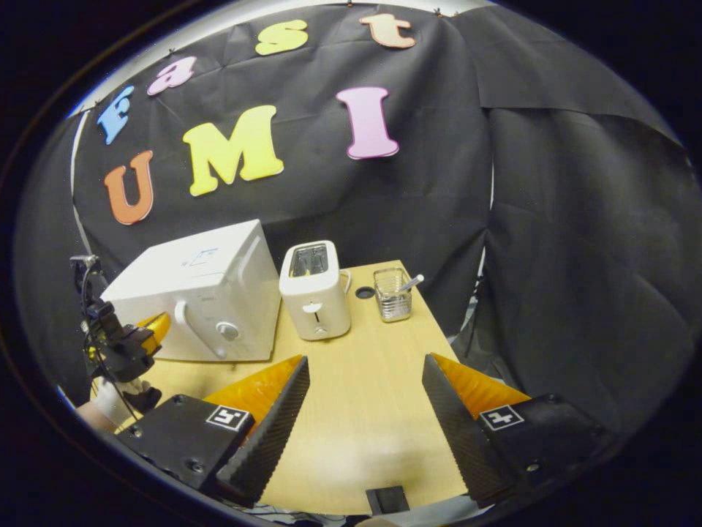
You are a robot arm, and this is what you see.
nearer item, the tabletop @ (356,409) vs the straw-like stick @ (410,283): tabletop
point (444,109) observed depth (cm): 59.1
distance between the small dark disc @ (363,293) and the straw-like stick @ (410,283) (cm): 21.8
z offset point (338,208) from the small dark disc @ (363,293) (cm): 11.0
